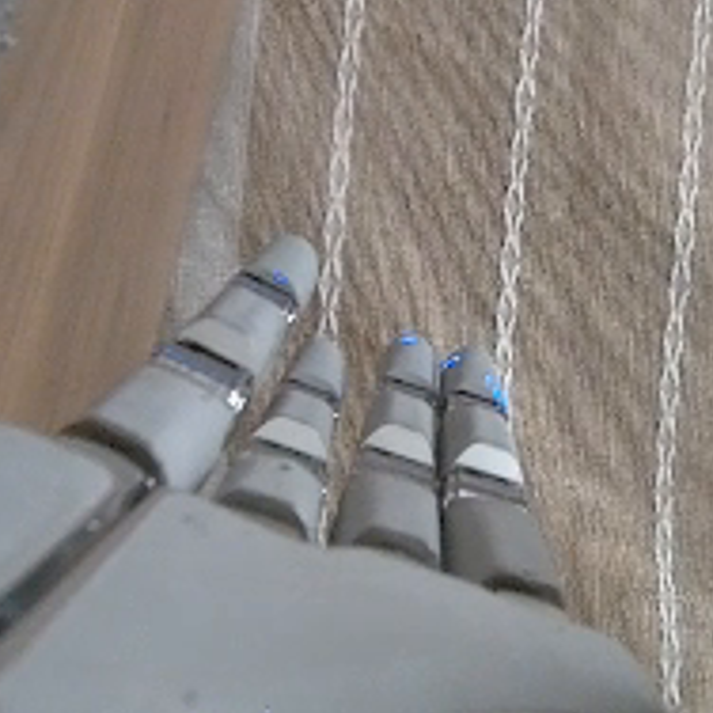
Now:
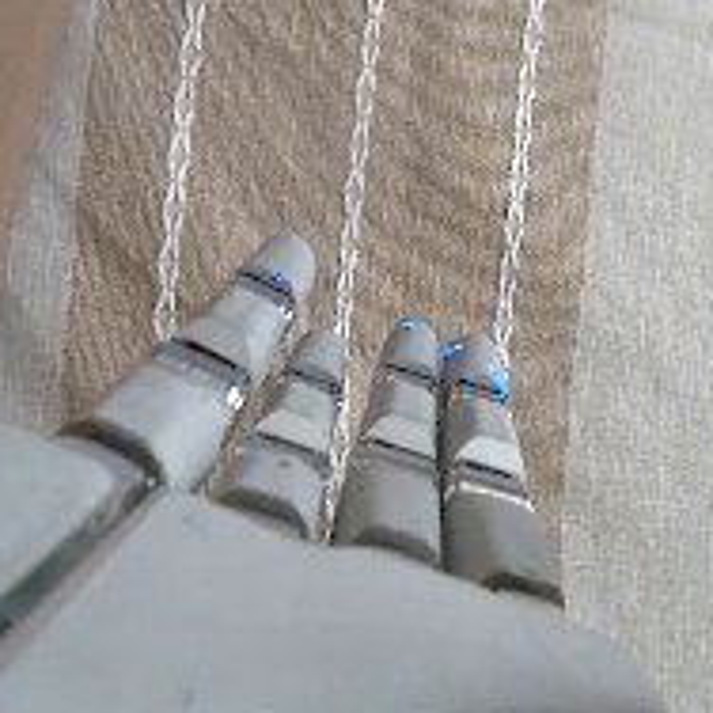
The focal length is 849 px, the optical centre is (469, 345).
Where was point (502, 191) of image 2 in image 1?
[671, 197]
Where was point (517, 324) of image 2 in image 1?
[689, 339]
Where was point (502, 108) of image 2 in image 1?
[669, 107]
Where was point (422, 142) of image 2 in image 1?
[585, 148]
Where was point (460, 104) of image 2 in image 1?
[624, 105]
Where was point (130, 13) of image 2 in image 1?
[290, 31]
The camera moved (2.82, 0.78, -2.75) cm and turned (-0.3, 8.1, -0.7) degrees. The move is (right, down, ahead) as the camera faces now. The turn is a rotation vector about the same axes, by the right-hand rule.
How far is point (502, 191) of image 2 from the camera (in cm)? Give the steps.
Match in image 1: (671, 197)
Lens distortion: small, but non-square pixels can throw off triangulation
Depth by eye ≈ 55.7 cm
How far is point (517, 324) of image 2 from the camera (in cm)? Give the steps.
Match in image 1: (689, 339)
Lens distortion: small
Corrected for the turn = (689, 339) rotated by (0.3, -8.1, 0.7) degrees = (565, 337)
Parallax in x = 565 - 517 = 48 px
Pixels from centre = 565 - 469 = 96 px
Depth = (focal length * move right - pixels from centre * move ahead) / parallax = (849 * 2.82 - 96 * (-2.75)) / 48 = (2394.18 - (-264)) / 48 = 2658.18 / 48 = 55.4 cm
